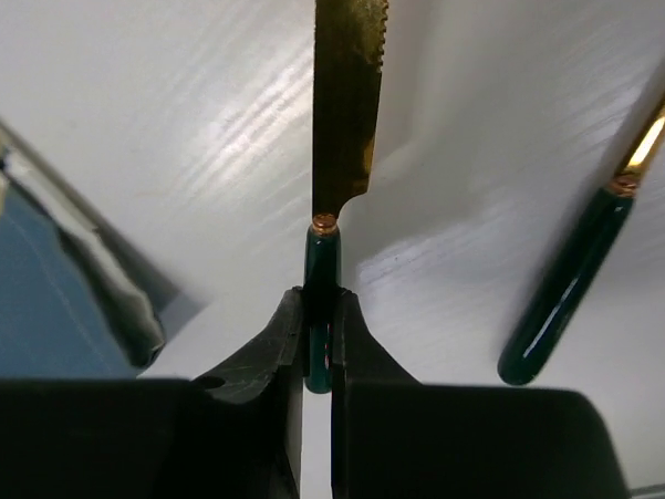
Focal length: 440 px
**Question:** Tell me the distance from the viewpoint to the gold knife at pixel (347,95). In m, please. Tell me briefly.
**Answer:** Close to 0.101 m.

**Question:** How far from the camera would you say the point at (221,385) is, in m? Tell me briefly.
**Answer:** Close to 0.073 m.

**Question:** Say the depth of the point at (114,260). In m, please. Tell me briefly.
**Answer:** About 0.179 m from the camera.

**Question:** Determine the distance from the gold knife at pixel (347,95) to the point at (169,114). In m, please. Tell me briefly.
**Answer:** My estimate is 0.073 m.

**Question:** Which is more close to camera, the point at (216,261) or the point at (169,114)? Tell me briefly.
**Answer:** Pretty sure it's the point at (169,114).

**Question:** i need the depth for the point at (90,225)
In m, please. Tell me briefly.
**Answer:** Roughly 0.176 m from the viewpoint.

**Question:** Which is at less depth: the point at (395,116) or the point at (655,488)? Tell me briefly.
**Answer:** The point at (395,116) is closer.

